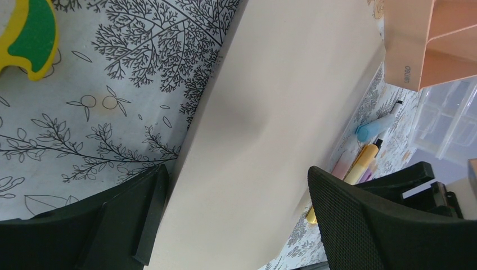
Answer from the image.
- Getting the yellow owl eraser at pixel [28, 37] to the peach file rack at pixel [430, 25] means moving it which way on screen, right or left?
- right
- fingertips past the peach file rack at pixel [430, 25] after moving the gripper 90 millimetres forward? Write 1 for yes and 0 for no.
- 0
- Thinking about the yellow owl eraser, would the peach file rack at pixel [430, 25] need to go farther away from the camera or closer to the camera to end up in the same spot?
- closer
